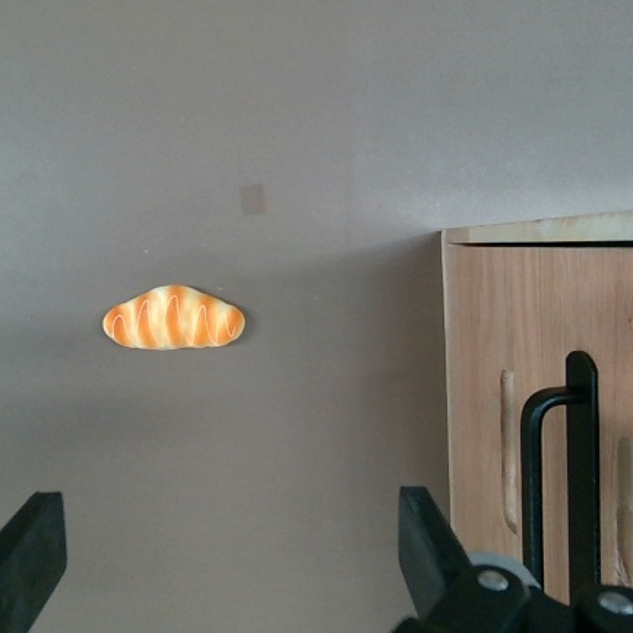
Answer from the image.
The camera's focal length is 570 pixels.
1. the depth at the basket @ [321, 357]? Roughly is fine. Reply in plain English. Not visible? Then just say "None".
None
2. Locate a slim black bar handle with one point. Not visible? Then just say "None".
[575, 474]
